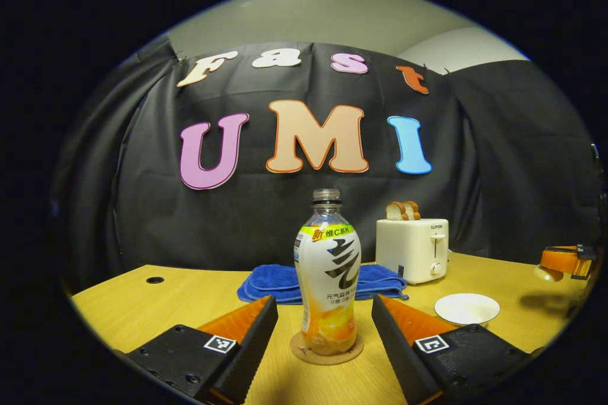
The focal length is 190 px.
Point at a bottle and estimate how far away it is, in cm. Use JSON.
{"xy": [327, 244], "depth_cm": 15.7}
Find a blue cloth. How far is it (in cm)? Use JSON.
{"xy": [272, 279], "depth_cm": 38.9}
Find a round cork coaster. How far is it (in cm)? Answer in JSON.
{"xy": [304, 353], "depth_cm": 15.3}
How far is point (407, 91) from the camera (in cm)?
75.6
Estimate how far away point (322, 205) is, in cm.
18.7
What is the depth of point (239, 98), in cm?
58.8
